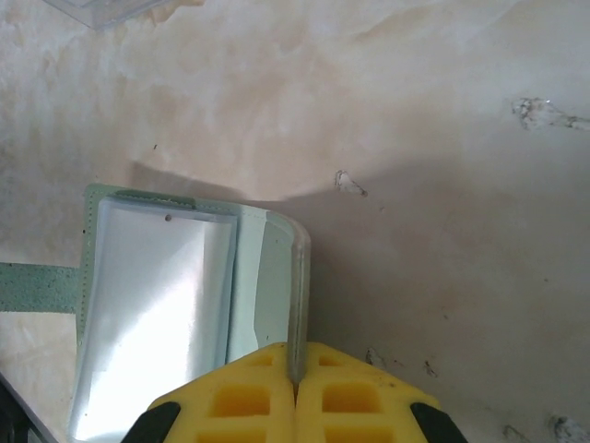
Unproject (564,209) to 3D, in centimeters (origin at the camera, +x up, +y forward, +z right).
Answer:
(0.4, 8.0, 6.0)

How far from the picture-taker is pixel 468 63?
0.091 metres

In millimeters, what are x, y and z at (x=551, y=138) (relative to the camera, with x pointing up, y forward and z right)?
(20, 81, 58)

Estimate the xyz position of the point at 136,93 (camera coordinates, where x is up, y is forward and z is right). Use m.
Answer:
(0.067, 0.183, -0.080)

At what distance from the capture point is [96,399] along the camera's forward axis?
138 mm

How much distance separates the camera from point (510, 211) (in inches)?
3.39

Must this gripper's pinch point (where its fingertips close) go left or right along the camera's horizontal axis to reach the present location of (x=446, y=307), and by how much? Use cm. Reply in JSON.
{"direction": "right", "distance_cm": 3.9}

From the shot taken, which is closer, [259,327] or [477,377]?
[477,377]

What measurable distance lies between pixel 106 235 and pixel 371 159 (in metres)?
0.102

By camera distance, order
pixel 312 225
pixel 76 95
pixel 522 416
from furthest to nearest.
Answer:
pixel 76 95, pixel 312 225, pixel 522 416

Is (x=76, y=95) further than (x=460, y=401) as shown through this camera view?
Yes

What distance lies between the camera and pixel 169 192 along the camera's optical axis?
16.8 centimetres

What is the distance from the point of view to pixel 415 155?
10.0 centimetres

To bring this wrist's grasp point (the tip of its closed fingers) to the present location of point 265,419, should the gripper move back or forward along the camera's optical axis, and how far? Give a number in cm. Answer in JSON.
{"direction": "back", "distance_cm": 3.5}

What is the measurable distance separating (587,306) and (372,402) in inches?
2.05

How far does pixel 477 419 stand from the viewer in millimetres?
91

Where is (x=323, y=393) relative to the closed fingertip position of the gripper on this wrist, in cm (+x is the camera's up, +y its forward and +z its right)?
(0.3, -2.5, 0.5)

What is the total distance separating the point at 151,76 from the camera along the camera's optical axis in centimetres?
17.4

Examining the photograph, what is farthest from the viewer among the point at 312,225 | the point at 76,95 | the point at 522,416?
the point at 76,95

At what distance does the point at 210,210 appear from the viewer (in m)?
0.134

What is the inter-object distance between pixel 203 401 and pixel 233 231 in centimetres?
7.3

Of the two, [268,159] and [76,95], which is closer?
[268,159]

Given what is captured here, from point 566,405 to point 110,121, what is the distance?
22.5cm

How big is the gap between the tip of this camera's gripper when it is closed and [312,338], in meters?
0.028

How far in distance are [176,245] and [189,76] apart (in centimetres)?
7.7

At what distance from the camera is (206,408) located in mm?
63

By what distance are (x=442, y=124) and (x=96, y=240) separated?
13.2 centimetres
